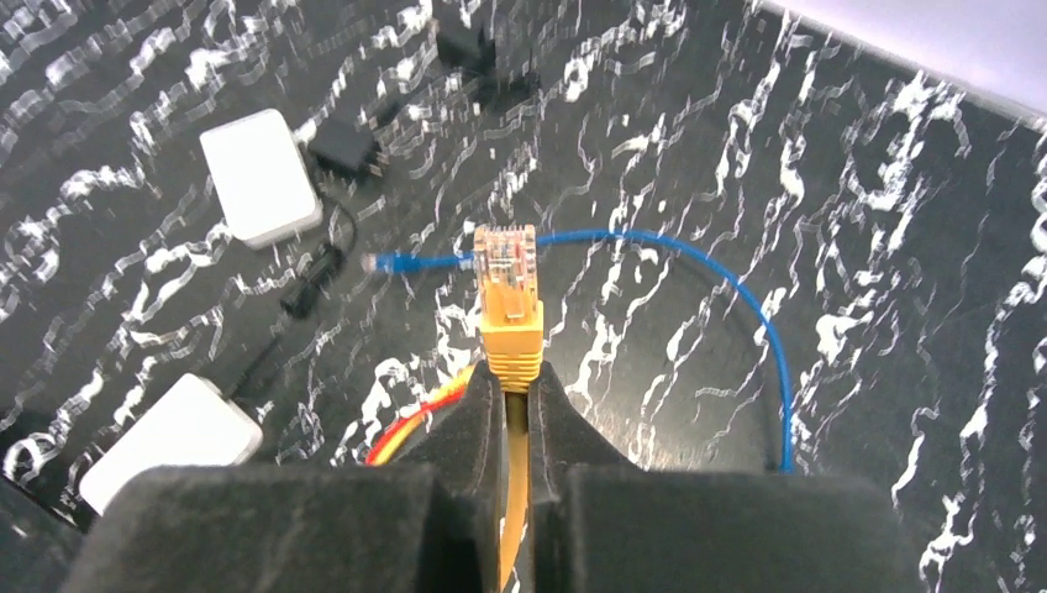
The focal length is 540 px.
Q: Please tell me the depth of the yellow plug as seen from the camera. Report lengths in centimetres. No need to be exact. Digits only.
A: 10
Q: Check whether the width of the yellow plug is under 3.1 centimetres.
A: yes
